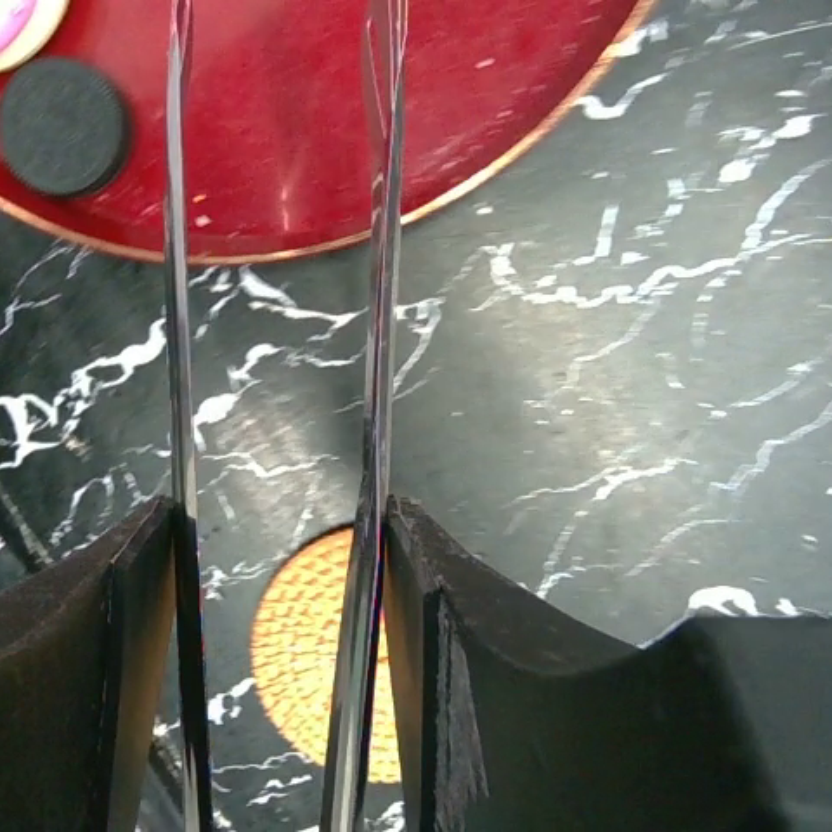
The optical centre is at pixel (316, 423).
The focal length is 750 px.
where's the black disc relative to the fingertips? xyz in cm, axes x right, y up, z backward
(-7.7, 12.2, -10.2)

